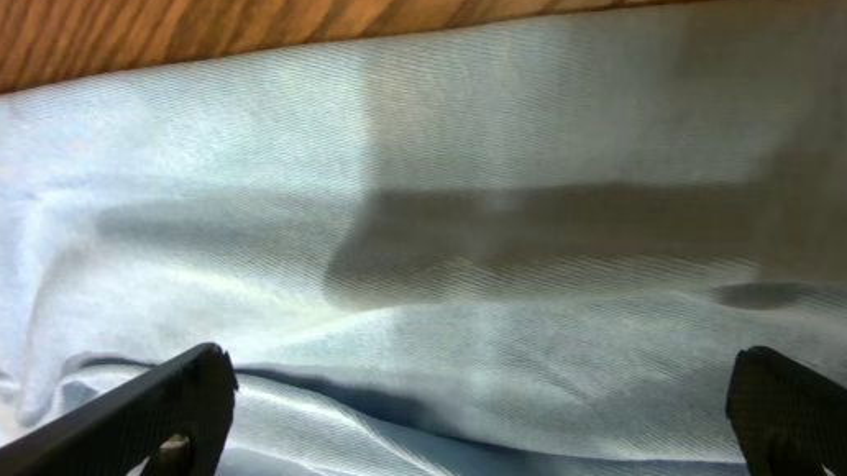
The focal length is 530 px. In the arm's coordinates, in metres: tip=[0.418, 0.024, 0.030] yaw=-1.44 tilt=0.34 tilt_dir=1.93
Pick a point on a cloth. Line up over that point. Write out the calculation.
Cloth: pixel (483, 224)
Going straight down, the gripper lands at: (531, 257)
Gap right in the image: about -0.012 m
Gap up in the image: about 0.007 m
Image right, in the arm's axes = (cos(yaw), sin(yaw)) = (cos(-1.44), sin(-1.44)) = (0.130, -0.991)
Image up, in the arm's axes = (-sin(yaw), cos(yaw)) = (0.991, 0.130)
Move = gap right * image right + gap up * image up = -0.012 * (0.130, -0.991) + 0.007 * (0.991, 0.130) = (0.005, 0.013) m
Goal = tip + move = (0.418, 0.024) + (0.005, 0.013) = (0.423, 0.037) m
Distance to move = sqrt(0.005^2 + 0.013^2) = 0.014 m
Lined up to begin with (within 0.02 m)? 0.014 < 0.02, so yes
